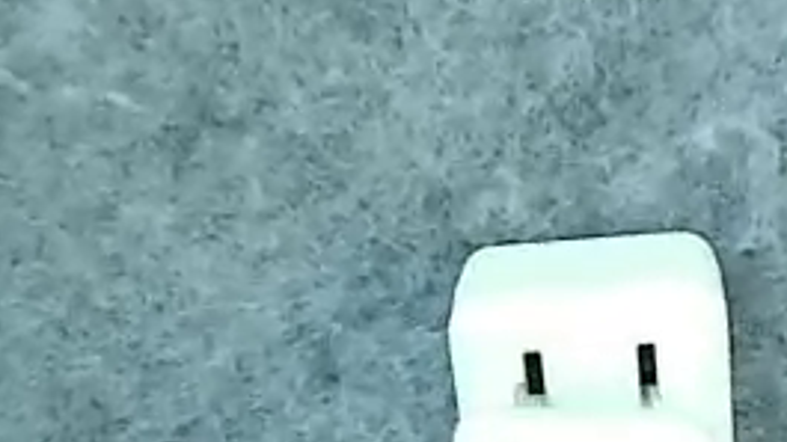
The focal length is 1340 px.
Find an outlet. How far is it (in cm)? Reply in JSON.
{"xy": [604, 321], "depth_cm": 14.0}
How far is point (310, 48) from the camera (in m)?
0.150
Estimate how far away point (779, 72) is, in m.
0.149
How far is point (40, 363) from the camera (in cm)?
16.6
